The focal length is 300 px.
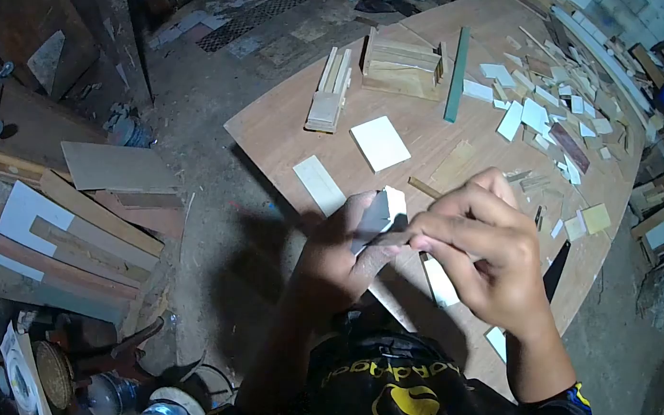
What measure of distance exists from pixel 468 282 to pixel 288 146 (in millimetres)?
721

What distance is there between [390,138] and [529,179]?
48.4 centimetres

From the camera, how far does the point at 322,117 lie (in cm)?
78.1

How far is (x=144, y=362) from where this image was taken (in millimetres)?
1211

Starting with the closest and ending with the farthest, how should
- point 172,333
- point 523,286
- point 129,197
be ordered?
point 523,286 < point 129,197 < point 172,333

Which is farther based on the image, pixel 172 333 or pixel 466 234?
pixel 172 333

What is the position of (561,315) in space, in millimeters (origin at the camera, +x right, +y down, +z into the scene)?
(725, 325, 676)

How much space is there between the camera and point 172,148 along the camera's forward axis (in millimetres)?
1663

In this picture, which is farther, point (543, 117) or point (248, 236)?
point (248, 236)

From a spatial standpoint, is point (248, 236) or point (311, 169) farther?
point (248, 236)

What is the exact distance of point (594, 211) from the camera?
768 millimetres

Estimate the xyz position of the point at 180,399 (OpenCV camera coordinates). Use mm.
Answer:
(-593, 692, 819)

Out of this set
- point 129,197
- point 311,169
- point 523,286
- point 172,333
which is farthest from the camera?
point 172,333

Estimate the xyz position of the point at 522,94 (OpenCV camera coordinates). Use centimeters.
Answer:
(70.6, -45.8, 89.2)

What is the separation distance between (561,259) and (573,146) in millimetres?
463

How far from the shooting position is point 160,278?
1417 mm

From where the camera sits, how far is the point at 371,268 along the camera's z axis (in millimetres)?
244

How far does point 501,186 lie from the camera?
7.74 inches

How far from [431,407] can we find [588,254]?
3.033 ft

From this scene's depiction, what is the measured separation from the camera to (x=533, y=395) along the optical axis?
0.731 feet

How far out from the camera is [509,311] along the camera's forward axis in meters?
0.169

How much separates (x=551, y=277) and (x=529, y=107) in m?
0.623

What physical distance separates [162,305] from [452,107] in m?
1.682
